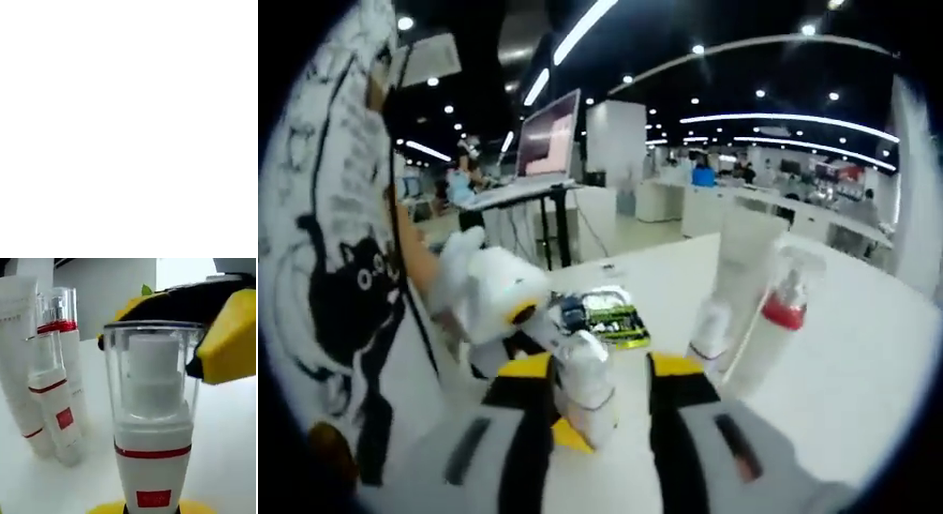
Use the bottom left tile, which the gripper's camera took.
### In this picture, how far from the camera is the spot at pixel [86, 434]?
I'd estimate 19.3 cm.

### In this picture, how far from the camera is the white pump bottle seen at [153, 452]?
I'd estimate 5.4 cm.

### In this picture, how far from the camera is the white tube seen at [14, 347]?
I'd estimate 12.0 cm.

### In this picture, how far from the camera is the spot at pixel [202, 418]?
I'd estimate 21.1 cm.

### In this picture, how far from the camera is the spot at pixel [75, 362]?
I'd estimate 17.4 cm.

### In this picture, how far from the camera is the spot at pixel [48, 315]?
I'd estimate 14.8 cm.

